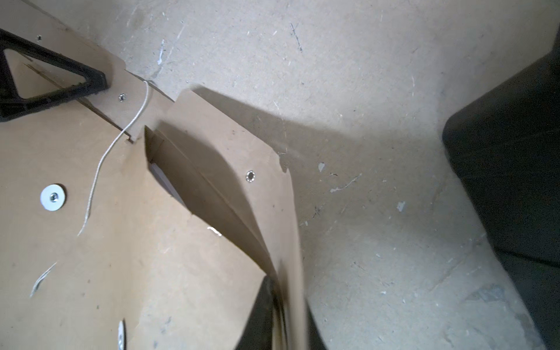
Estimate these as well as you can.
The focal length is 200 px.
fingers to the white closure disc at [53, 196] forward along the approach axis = 0.10 m
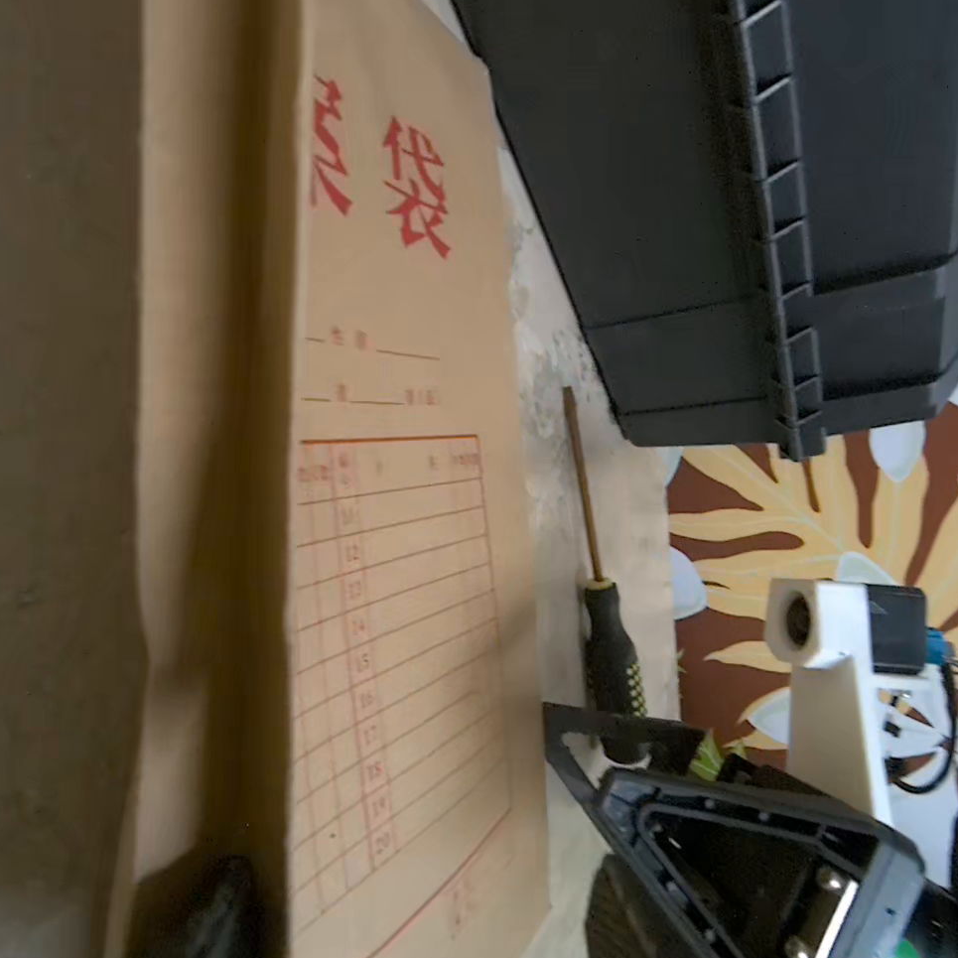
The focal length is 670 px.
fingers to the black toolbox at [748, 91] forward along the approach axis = 0.22 m
